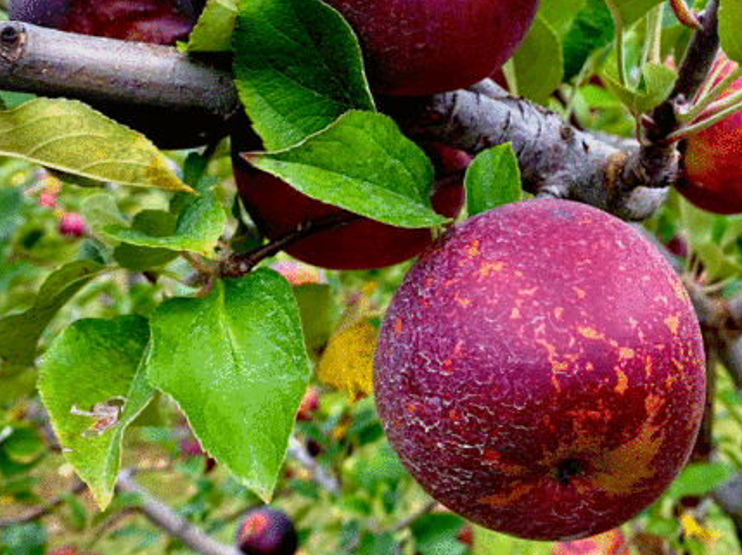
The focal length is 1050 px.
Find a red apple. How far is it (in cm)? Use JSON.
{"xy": [540, 372], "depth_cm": 25.5}
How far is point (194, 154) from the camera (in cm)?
33.8
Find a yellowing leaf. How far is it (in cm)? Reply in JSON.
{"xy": [350, 360], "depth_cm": 35.7}
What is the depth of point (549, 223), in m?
0.280
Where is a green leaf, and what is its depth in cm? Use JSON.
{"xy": [234, 370], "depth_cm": 27.5}
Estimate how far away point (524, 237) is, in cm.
27.5
